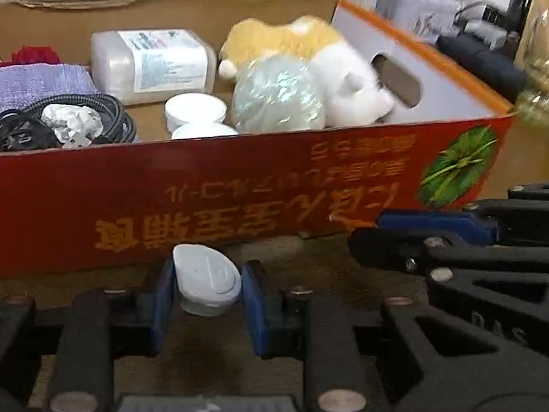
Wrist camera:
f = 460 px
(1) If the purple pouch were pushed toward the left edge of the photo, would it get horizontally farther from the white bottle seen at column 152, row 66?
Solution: Yes.
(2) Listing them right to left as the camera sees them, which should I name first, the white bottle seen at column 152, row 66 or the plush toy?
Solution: The plush toy.
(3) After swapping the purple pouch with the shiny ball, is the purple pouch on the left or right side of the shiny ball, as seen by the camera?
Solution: Right.
